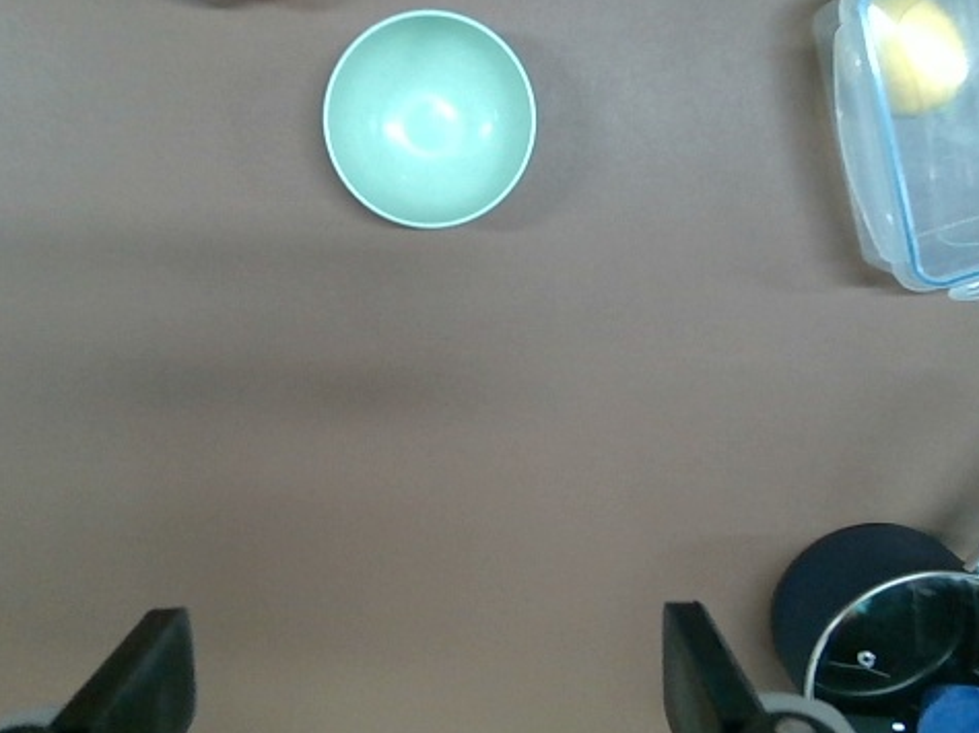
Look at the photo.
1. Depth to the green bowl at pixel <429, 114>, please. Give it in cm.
54.9 centimeters or so.
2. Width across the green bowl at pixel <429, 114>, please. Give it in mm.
Somewhere near 136 millimeters.
